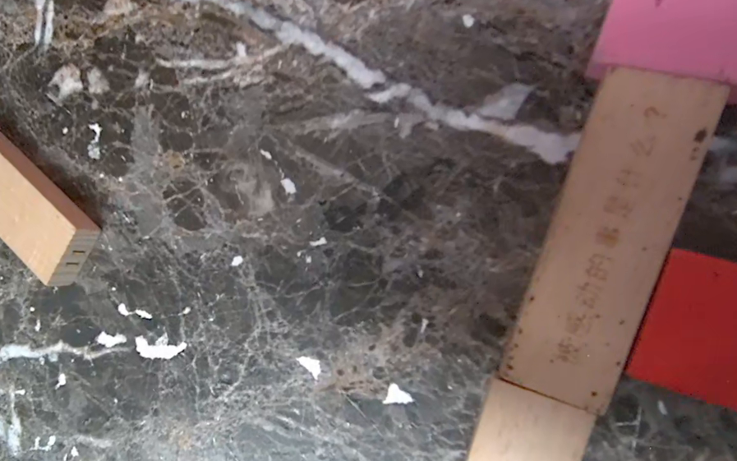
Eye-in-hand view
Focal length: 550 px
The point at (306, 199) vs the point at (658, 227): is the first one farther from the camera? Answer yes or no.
Yes
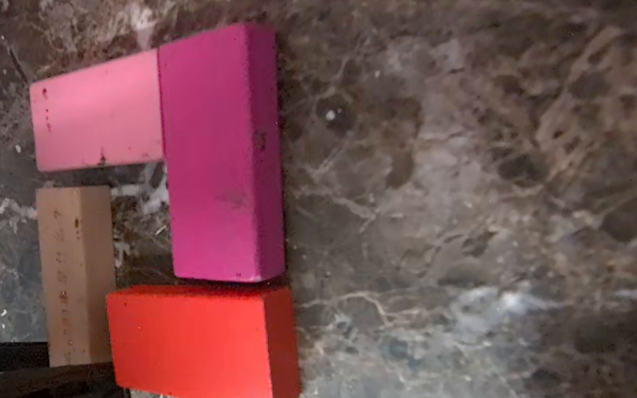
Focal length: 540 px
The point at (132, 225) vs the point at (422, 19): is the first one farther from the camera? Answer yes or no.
Yes
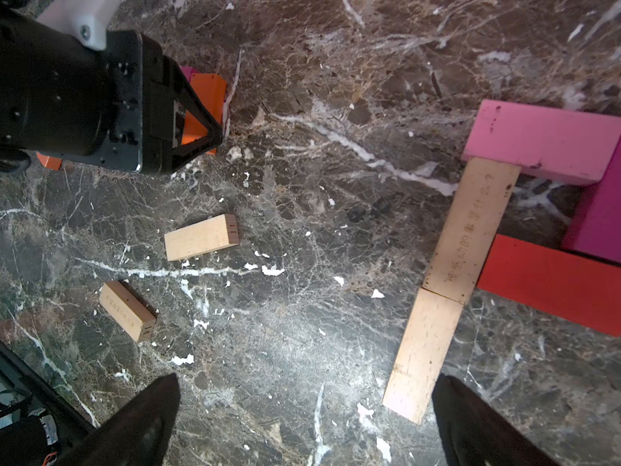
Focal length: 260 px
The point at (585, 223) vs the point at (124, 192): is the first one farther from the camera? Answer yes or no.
No
